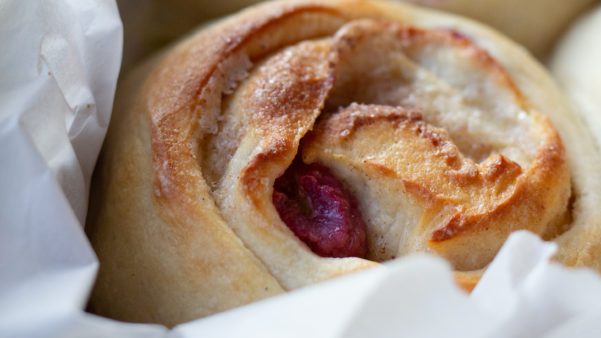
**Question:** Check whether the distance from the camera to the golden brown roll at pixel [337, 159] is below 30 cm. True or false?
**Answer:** true

